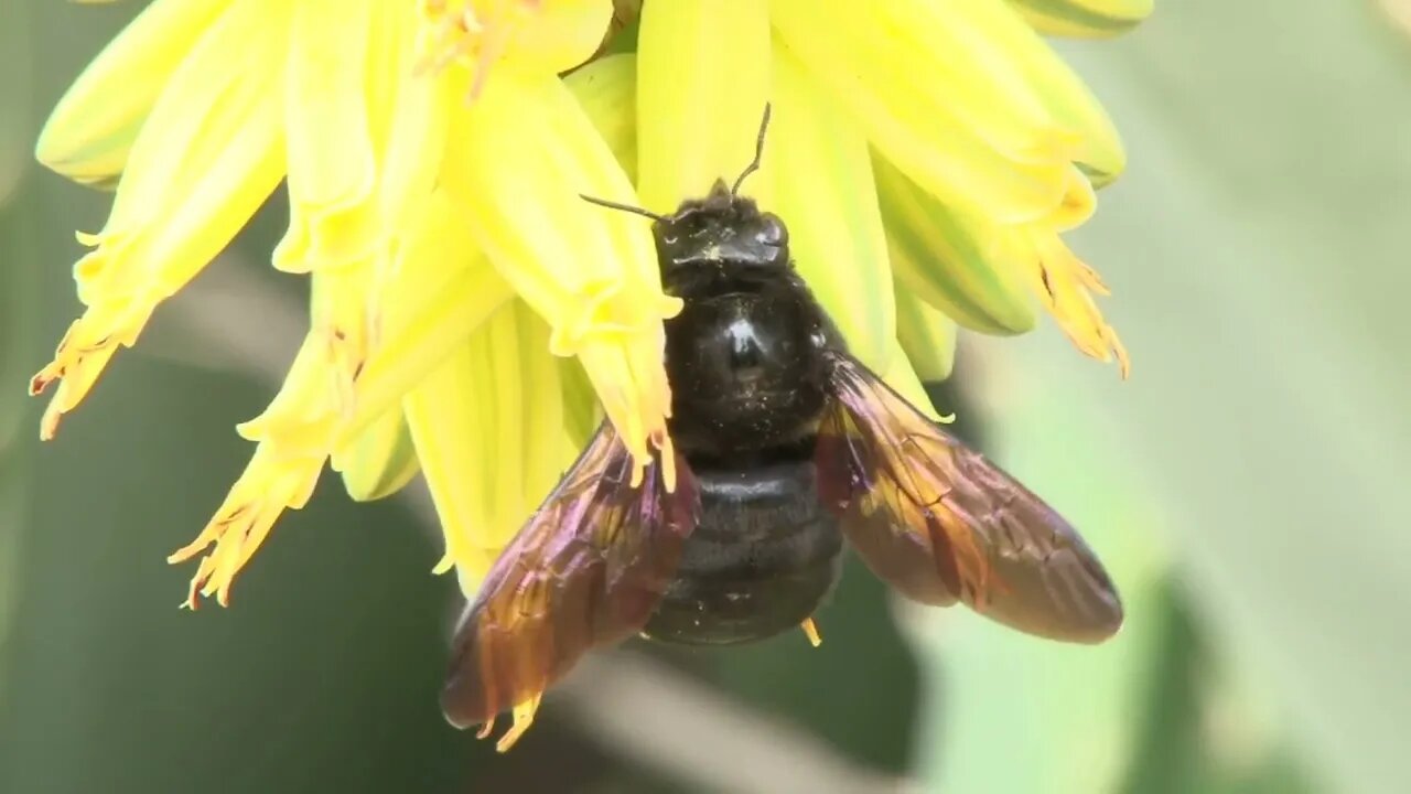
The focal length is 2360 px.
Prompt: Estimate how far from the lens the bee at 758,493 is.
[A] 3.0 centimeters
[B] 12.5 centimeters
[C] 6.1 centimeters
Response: B

